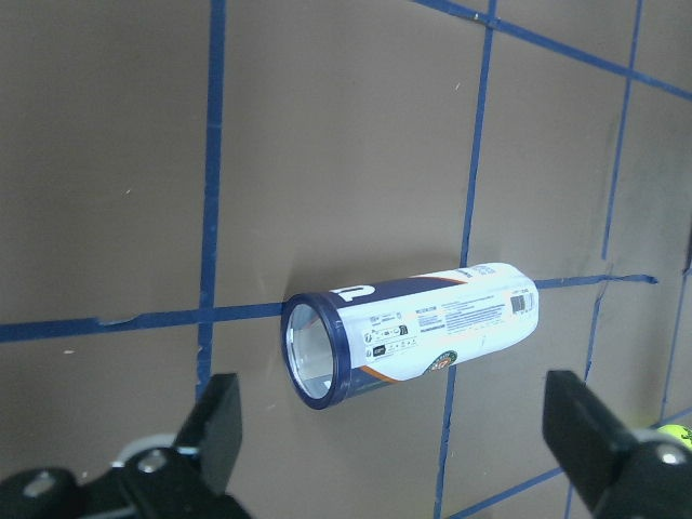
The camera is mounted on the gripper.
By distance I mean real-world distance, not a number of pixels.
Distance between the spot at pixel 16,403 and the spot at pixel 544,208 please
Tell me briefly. It's about 47 cm.
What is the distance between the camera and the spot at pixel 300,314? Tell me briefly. The depth is 35 cm.
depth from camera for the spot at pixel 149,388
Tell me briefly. Estimated at 32 cm.
